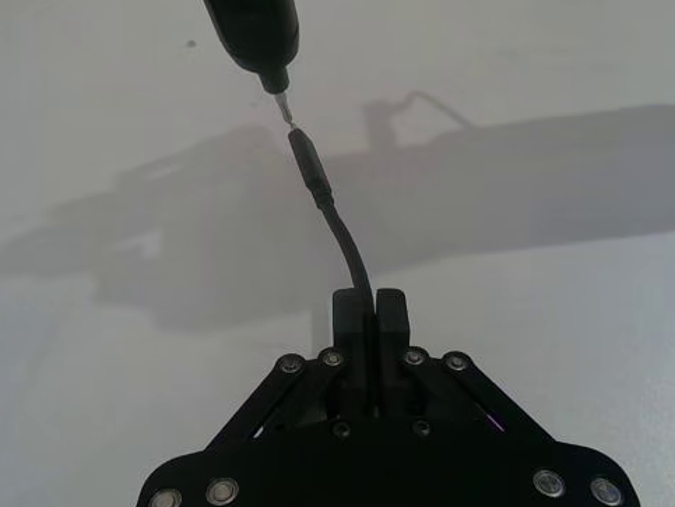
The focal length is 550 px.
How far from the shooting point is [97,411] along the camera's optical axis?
8.89 inches

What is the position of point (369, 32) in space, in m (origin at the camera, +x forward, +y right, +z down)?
(0.319, 0.019, -0.127)

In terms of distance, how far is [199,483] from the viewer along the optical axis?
0.103 meters

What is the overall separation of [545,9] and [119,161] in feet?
0.830

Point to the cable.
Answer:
(351, 249)

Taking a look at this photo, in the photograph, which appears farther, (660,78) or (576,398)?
(660,78)

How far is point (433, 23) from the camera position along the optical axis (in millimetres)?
315

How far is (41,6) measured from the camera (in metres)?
0.402

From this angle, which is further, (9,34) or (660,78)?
(9,34)

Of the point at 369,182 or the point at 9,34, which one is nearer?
the point at 369,182

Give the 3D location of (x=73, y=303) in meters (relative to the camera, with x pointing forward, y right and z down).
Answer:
(0.257, -0.123, 0.023)

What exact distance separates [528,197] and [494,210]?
1.7 centimetres

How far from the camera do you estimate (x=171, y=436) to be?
0.215 metres

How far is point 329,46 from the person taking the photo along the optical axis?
0.320 meters

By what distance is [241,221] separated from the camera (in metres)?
0.268

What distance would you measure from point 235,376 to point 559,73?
0.729 ft

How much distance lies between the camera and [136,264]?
0.865ft

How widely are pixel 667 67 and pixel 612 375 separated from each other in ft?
0.572
